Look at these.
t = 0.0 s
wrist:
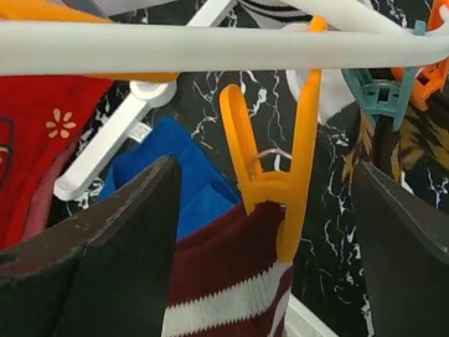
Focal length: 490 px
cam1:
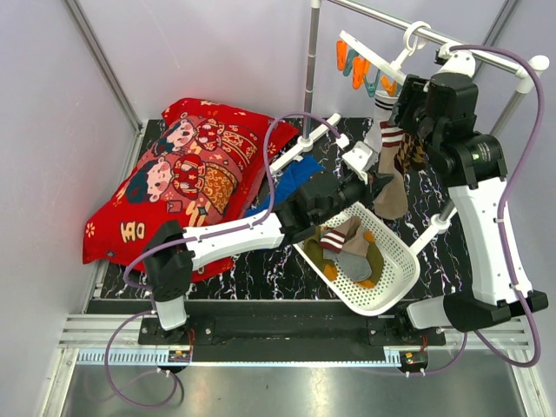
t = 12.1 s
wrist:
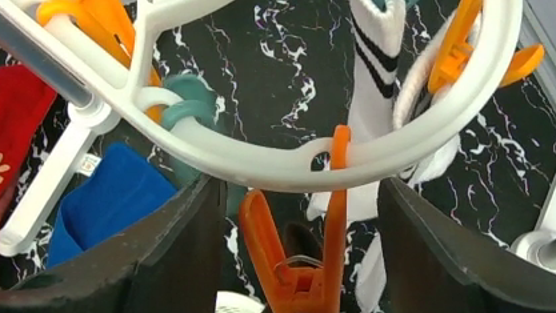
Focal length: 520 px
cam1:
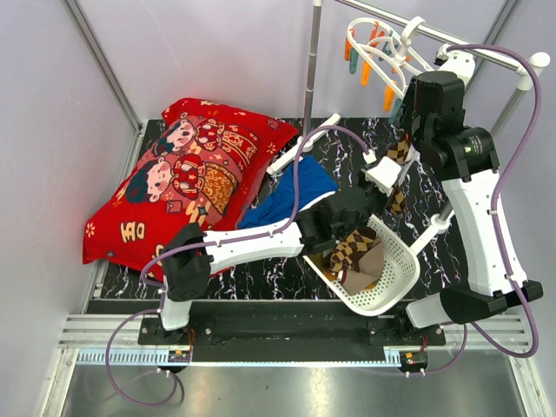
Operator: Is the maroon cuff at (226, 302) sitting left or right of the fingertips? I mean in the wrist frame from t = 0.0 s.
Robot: left
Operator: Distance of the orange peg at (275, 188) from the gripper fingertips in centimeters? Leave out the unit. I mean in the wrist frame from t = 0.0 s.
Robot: 1.4
